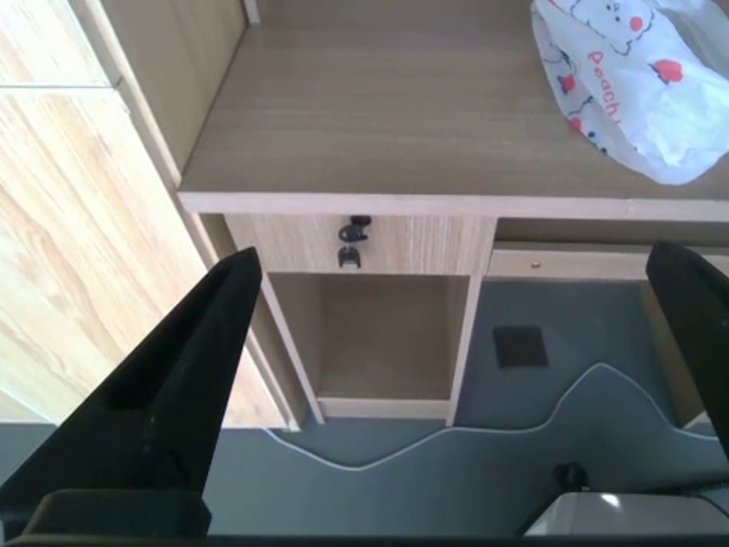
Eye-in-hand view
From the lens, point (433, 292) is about 44 in away.
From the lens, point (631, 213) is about 19 in away.
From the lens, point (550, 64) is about 22 in away.
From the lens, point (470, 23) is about 27 in away.
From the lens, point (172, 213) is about 21 in away.
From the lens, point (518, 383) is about 43 in away.
